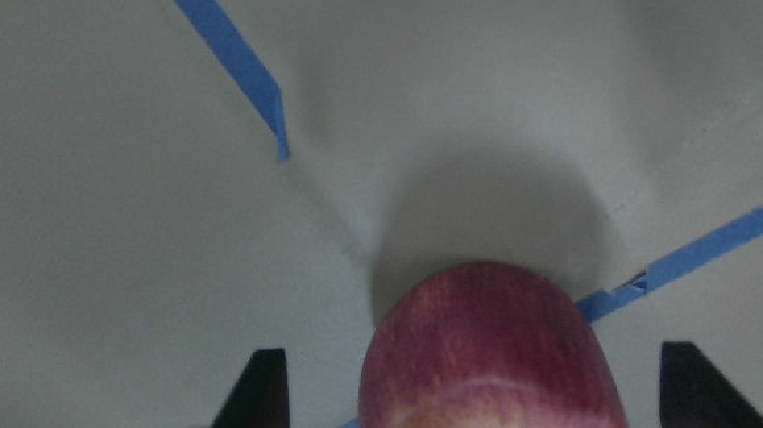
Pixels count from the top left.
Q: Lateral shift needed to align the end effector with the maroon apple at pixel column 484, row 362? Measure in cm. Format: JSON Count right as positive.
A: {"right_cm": 0.3}
